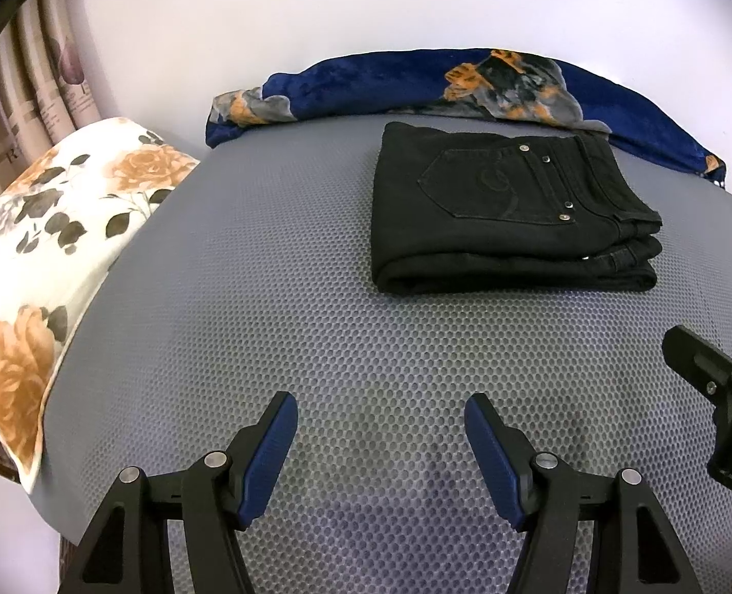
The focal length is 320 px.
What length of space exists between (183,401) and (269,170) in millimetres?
309

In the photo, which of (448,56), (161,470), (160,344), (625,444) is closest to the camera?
(625,444)

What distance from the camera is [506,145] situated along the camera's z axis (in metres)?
0.287

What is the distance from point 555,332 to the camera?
0.629 feet

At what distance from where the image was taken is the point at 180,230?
1.096 ft

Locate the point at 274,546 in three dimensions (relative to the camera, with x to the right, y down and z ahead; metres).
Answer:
(-0.054, 0.139, 0.131)

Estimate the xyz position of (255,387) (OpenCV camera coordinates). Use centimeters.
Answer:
(-7.5, 6.0, 19.7)

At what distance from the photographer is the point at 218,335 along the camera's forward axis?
0.228 m

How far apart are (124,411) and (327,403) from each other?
0.182 m

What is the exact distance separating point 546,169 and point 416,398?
249 mm

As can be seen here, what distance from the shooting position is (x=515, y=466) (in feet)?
0.222

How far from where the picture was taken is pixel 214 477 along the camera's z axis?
0.065 meters

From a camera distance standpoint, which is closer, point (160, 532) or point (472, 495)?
point (160, 532)

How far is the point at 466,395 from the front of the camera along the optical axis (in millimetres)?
177

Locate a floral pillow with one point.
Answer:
[54, 235]

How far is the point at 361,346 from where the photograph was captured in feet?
0.682

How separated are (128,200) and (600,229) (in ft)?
1.944

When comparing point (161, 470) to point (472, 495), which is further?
point (161, 470)
